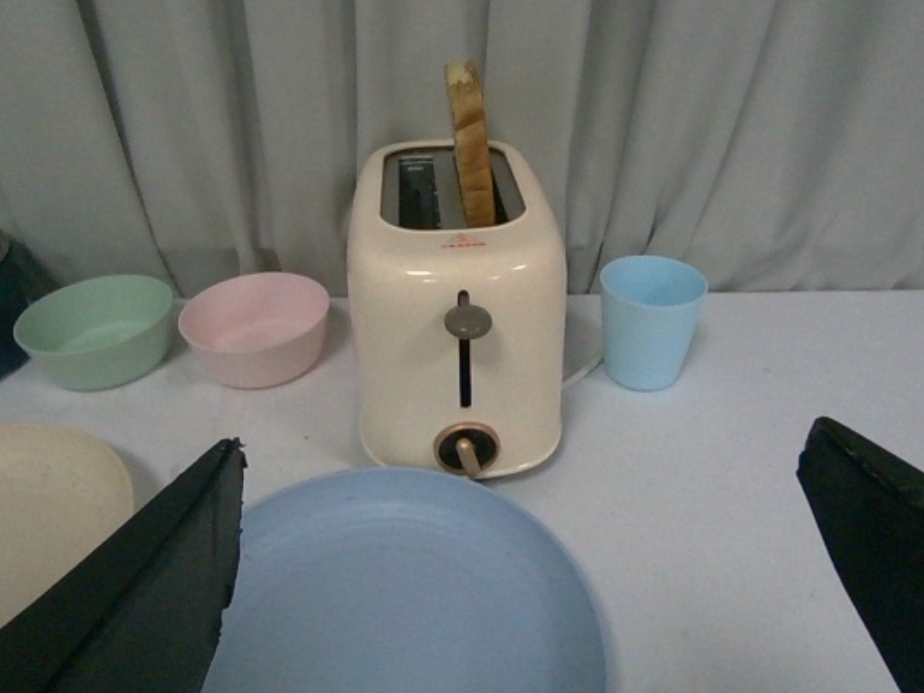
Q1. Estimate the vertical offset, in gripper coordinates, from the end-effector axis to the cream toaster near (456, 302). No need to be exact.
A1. down 12 cm

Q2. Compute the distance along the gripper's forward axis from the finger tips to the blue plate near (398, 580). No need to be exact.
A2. about 17 cm

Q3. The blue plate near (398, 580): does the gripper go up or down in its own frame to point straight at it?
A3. down

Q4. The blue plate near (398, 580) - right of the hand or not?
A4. no

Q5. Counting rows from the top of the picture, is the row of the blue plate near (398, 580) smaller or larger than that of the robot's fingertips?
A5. larger

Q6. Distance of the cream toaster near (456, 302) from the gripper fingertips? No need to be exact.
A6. about 26 cm

